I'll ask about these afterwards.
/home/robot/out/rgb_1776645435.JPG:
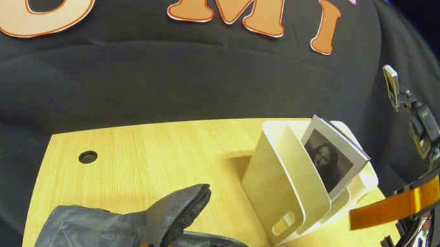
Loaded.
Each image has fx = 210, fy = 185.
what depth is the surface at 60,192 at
361 mm
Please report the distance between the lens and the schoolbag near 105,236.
265 mm
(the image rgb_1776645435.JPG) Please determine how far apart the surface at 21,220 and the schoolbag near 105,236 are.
726 mm
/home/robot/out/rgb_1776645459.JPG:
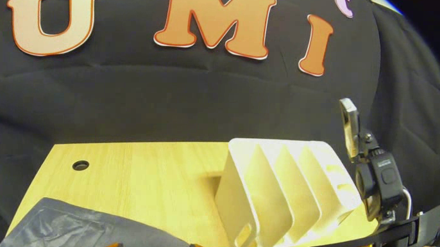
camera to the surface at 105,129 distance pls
644 mm
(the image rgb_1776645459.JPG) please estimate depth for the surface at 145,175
562 mm
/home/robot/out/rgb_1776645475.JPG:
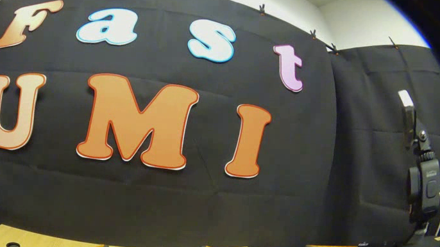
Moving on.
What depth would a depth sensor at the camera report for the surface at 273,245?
890 mm
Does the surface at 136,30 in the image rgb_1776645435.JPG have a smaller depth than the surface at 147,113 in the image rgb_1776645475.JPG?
Yes
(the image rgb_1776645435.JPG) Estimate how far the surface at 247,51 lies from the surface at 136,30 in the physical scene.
338 mm
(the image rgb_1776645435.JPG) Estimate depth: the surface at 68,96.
470 mm
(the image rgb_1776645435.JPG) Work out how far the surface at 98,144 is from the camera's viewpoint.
541 mm
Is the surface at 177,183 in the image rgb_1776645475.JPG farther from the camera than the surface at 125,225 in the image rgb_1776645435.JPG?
Yes
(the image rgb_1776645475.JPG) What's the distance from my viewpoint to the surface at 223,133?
766 mm
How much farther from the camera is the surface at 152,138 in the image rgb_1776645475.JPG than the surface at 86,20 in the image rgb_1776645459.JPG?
225 mm
